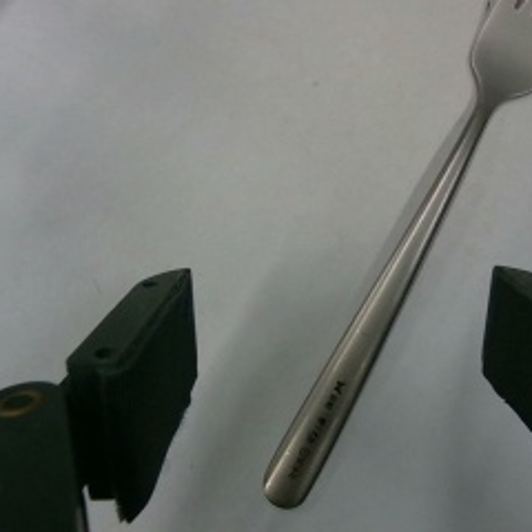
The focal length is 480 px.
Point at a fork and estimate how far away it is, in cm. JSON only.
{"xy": [526, 27], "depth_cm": 14.4}
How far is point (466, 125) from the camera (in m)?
0.14
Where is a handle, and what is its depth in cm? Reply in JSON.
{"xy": [304, 448], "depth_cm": 13.3}
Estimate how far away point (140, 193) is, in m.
0.14
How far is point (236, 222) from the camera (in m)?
0.14
